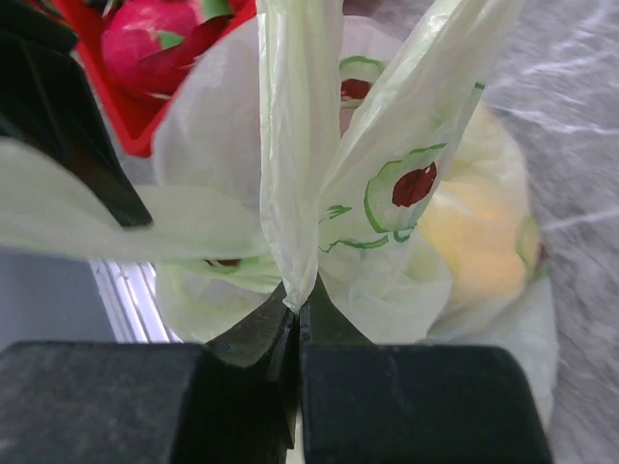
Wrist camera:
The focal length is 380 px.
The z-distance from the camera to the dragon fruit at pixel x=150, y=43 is 31.0 centimetres.
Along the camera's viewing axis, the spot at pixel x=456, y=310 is 21.5 centimetres out.
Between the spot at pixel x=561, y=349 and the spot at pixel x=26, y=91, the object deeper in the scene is the spot at pixel x=561, y=349.
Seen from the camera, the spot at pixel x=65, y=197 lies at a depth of 12.8 centimetres.
